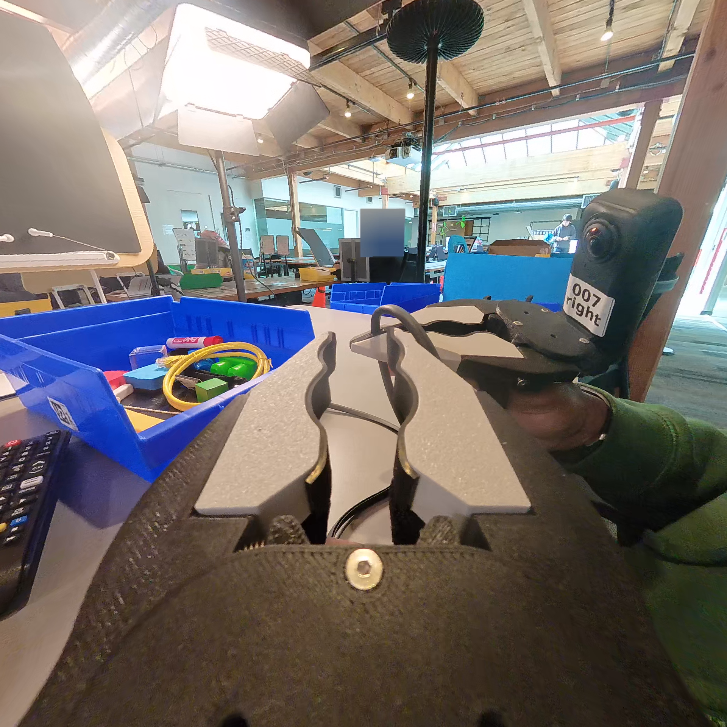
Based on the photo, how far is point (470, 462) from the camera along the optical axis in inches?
2.85

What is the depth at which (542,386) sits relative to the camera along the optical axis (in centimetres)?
17.9

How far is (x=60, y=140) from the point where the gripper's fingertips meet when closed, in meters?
0.673

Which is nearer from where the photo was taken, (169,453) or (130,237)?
(169,453)

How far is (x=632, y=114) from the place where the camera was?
4.442 metres

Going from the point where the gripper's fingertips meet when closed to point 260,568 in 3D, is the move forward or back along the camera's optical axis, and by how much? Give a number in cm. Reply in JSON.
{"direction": "back", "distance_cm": 10.2}

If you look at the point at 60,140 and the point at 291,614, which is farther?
the point at 60,140

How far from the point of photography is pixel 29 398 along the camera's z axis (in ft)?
1.053

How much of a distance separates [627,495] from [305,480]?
0.289m

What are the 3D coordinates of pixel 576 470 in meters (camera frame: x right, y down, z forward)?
(0.172, 0.087, 0.247)

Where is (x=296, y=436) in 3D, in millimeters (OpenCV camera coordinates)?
(-17, 19, 79)

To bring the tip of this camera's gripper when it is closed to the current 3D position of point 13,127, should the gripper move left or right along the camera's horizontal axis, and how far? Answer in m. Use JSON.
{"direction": "left", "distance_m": 0.516}

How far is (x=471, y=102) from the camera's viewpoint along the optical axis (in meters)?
4.981

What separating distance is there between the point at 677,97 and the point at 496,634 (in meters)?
6.783

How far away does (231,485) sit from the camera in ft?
0.221

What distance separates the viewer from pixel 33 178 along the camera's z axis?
1.501 ft

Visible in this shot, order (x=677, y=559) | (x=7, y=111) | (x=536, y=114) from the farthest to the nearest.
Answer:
(x=536, y=114) > (x=7, y=111) > (x=677, y=559)

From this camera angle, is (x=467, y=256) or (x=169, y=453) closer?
(x=169, y=453)

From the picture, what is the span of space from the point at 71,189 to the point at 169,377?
0.395m

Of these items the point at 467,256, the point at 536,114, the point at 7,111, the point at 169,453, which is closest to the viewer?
the point at 169,453

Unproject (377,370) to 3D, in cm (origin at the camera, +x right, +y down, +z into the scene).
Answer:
(2.1, 1.1, 45.3)

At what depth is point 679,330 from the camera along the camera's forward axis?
3694 mm

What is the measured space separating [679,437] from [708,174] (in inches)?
61.80

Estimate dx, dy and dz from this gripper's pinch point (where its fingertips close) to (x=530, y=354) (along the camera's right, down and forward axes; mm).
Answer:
(101, 11, 33)

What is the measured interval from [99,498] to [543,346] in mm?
329

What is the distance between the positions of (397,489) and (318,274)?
107.22 inches

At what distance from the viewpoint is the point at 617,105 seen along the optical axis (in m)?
4.194
